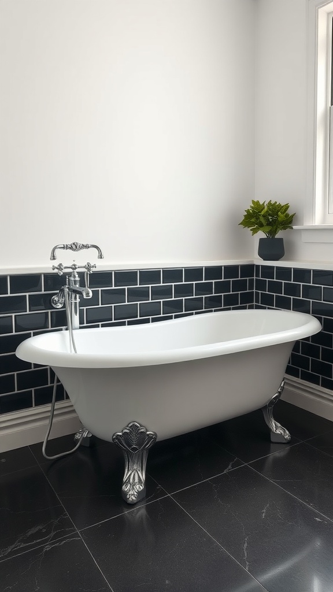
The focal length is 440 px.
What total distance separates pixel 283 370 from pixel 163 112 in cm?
178

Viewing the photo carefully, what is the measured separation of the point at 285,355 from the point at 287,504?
74cm

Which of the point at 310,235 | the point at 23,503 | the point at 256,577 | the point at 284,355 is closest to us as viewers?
the point at 256,577

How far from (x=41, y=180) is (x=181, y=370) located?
1.32 m

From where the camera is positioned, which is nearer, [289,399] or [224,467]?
[224,467]

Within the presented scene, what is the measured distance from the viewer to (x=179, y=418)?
2.06 metres

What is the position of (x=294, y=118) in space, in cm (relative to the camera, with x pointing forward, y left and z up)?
(299, -87, 120)

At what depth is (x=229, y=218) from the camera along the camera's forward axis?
325 cm

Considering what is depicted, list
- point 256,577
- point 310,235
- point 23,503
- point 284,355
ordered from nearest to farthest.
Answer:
1. point 256,577
2. point 23,503
3. point 284,355
4. point 310,235

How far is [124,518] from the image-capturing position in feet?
6.07

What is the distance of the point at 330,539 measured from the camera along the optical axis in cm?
171

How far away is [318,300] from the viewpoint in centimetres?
278

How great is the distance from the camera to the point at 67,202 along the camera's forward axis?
254cm

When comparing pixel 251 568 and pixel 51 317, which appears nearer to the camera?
pixel 251 568

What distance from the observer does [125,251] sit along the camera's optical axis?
9.09 feet

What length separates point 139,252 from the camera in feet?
9.27

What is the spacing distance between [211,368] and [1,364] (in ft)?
3.72

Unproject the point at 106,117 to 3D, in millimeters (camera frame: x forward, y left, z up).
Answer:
(2623, 359, 1063)

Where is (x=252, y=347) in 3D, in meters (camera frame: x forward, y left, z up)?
(2.08, -0.41, -0.24)

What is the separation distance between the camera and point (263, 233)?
3258mm

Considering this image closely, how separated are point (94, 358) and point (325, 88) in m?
2.31

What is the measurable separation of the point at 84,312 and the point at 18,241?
54 centimetres
